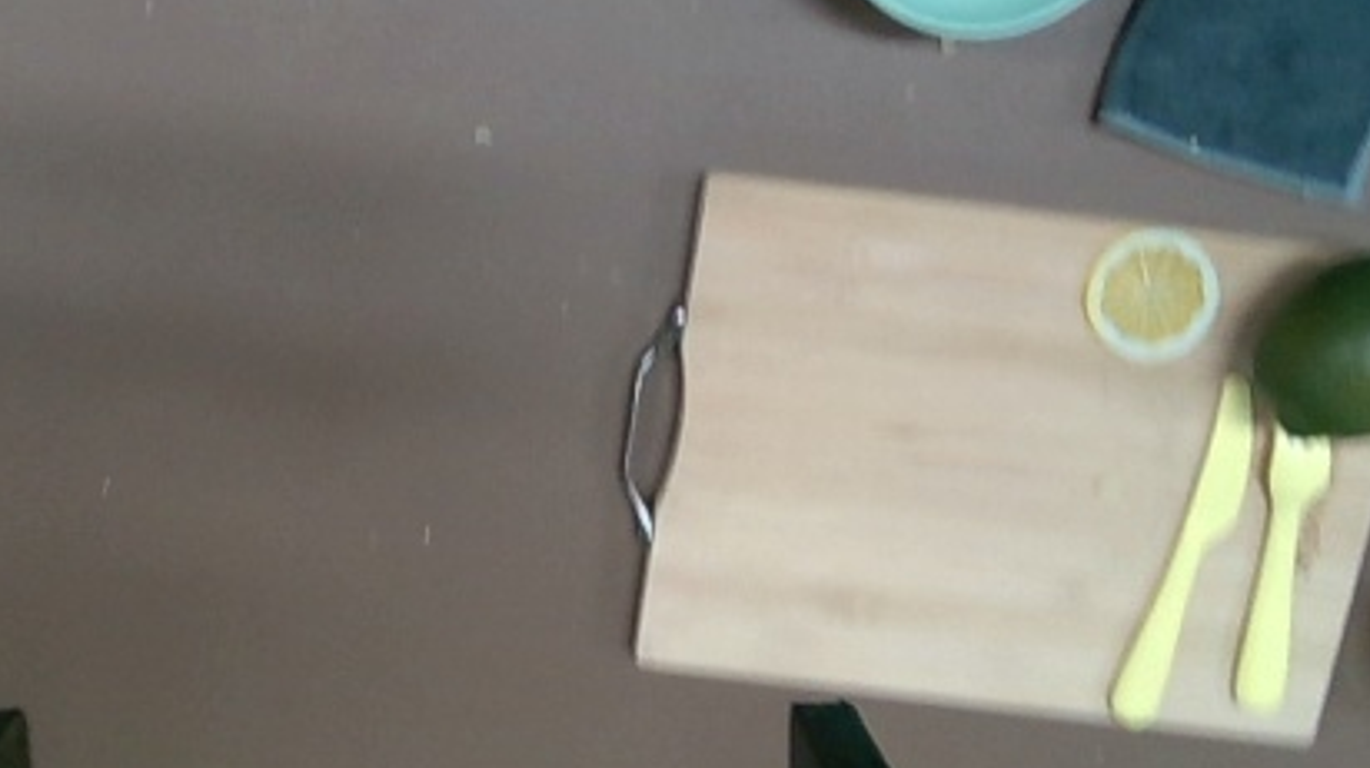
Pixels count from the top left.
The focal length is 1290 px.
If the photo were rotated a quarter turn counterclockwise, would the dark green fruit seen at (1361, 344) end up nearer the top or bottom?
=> top
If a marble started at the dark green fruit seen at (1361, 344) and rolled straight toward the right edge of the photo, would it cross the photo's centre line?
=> no
